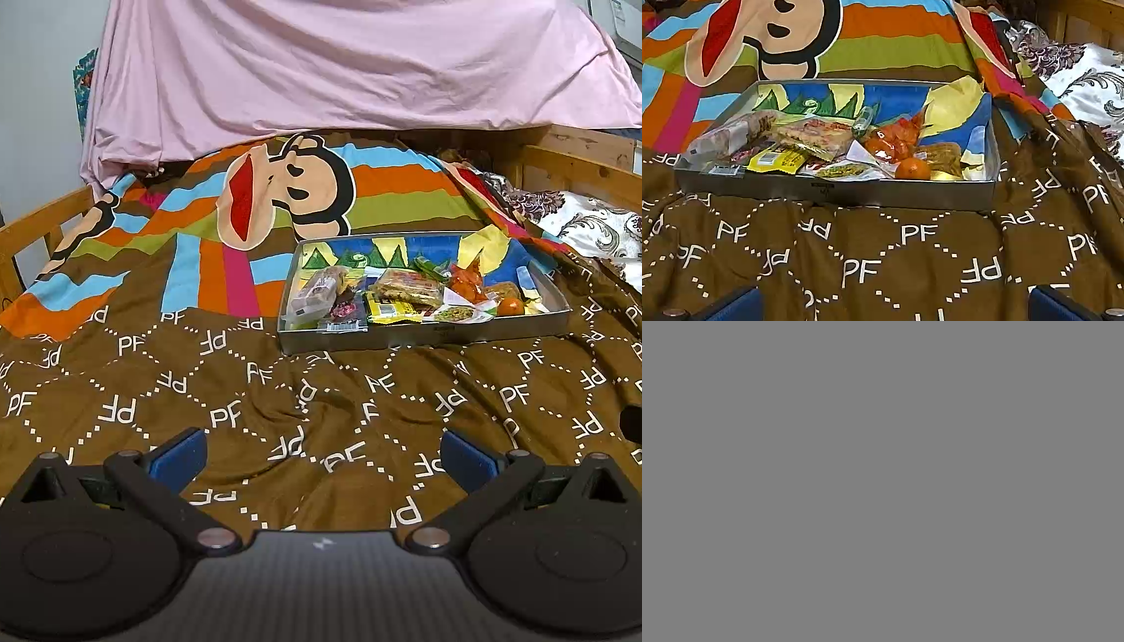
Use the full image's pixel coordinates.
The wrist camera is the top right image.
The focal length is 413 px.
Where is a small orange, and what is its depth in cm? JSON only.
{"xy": [913, 168], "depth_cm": 38.9}
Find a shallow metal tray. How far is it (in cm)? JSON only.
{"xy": [834, 193], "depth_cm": 39.8}
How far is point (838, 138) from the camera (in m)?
0.437
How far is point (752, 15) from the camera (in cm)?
69.1
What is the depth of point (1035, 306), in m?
0.117
